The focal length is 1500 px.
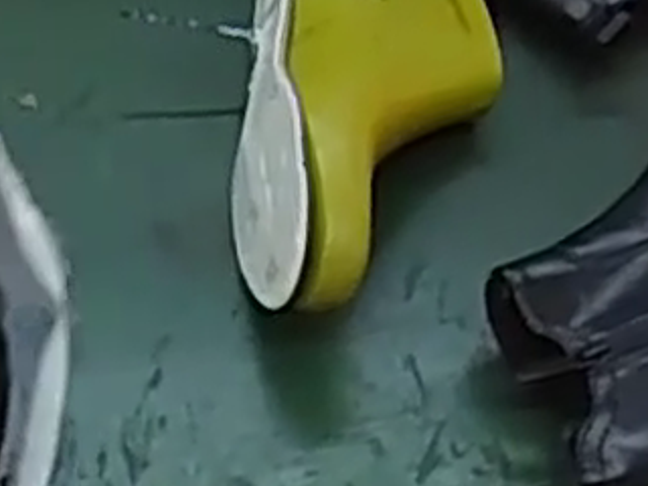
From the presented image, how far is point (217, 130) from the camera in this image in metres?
0.70

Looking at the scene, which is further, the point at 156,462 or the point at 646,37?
the point at 646,37

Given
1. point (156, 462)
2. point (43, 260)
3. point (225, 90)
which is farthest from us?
point (225, 90)

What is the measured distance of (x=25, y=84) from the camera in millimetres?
709

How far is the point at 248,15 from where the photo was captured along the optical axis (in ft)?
2.43

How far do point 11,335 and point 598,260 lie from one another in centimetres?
34.3

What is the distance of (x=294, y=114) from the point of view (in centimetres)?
59.3

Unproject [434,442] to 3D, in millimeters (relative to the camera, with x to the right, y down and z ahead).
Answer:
(43, 77, 580)

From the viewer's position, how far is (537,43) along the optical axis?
0.78 metres

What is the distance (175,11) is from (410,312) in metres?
0.22

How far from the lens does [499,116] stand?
731 mm

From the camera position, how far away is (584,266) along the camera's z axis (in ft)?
1.94

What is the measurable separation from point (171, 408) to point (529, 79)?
0.913 ft

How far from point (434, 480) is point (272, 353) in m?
0.09

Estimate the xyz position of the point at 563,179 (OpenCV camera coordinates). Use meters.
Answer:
(0.111, -0.029, 0.700)

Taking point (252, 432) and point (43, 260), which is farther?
point (252, 432)

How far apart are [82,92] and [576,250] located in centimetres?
25.4

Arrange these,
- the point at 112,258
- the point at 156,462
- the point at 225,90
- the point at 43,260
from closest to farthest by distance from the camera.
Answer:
the point at 43,260, the point at 156,462, the point at 112,258, the point at 225,90

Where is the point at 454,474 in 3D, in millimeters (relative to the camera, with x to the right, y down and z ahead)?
(50, 88, 569)

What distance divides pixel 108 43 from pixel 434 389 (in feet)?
0.83

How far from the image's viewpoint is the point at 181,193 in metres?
0.67

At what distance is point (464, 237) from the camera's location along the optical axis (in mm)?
661

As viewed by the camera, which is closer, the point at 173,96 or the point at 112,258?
the point at 112,258
